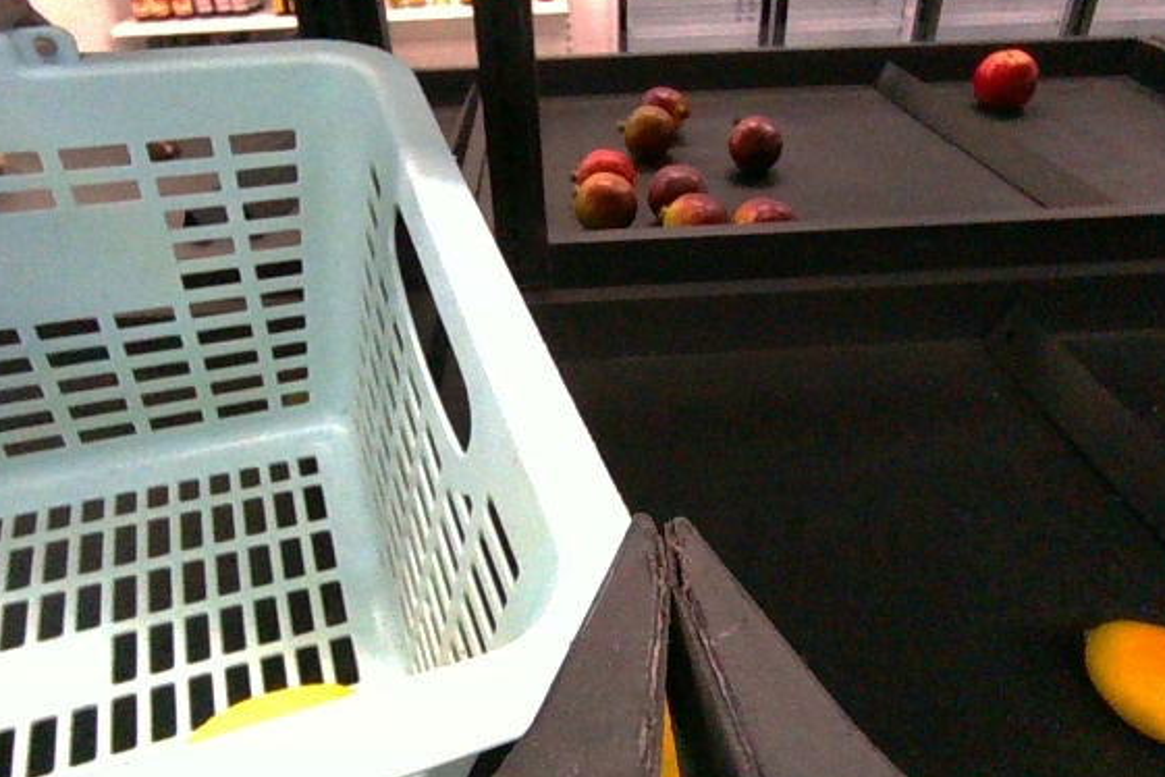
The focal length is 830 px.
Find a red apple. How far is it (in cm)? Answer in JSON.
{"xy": [1004, 79], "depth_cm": 137.7}
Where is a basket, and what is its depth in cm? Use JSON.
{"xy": [221, 485], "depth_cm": 40.7}
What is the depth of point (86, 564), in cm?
36.9
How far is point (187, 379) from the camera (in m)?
0.382
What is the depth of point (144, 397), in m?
0.380
